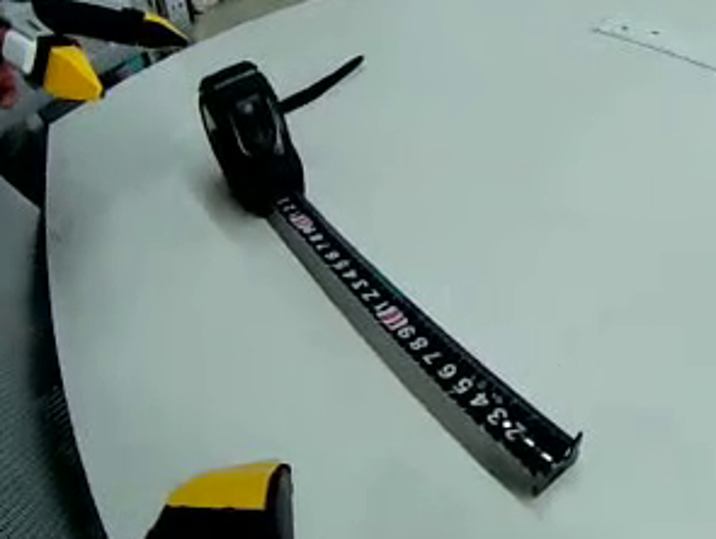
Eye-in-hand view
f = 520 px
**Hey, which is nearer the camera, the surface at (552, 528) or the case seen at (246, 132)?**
surface at (552, 528)

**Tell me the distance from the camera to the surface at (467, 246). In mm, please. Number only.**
277

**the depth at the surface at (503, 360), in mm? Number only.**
221

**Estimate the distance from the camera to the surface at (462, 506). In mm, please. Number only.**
180

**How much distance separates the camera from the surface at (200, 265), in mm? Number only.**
317

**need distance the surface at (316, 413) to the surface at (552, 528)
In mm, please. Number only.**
111

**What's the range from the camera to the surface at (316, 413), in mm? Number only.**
225

